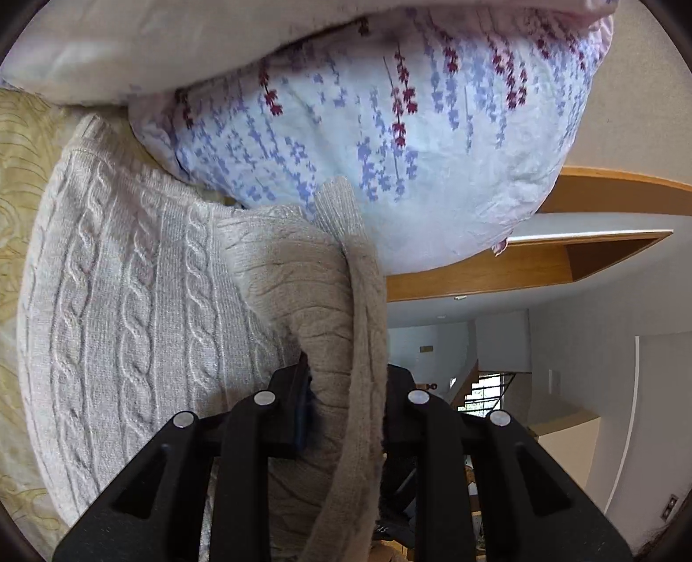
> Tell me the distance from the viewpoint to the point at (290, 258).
Somewhere near 11.7 cm.
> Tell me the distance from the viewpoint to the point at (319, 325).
Somewhere near 10.5 cm.
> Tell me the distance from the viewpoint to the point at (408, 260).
Somewhere near 33.9 cm.
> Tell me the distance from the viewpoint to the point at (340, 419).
Somewhere near 8.6 cm.
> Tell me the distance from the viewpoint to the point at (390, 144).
Somewhere near 17.5 cm.
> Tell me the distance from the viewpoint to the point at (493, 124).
Somewhere near 16.2 cm.
